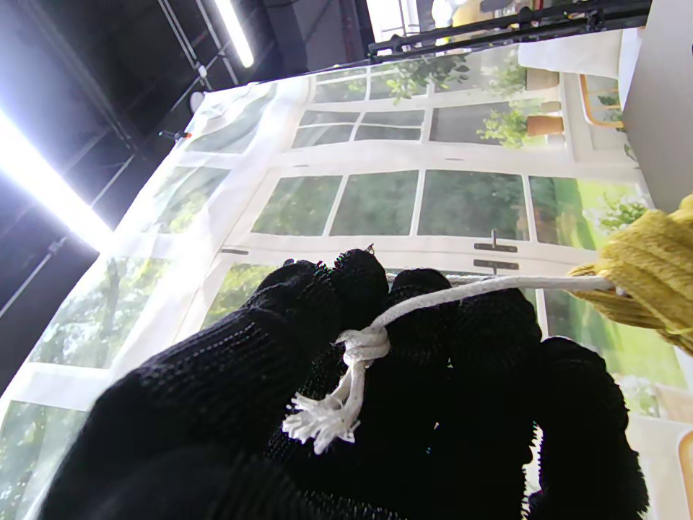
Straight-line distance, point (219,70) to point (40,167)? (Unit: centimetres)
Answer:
approx 141.6cm
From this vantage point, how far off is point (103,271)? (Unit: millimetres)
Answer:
Approximately 743mm.
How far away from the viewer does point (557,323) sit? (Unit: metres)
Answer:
Somewhere near 0.543m.
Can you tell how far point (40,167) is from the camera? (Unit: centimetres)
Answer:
Around 146.3cm.
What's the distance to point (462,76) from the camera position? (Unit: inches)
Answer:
That's 38.3in.
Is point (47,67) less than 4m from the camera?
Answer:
Yes.
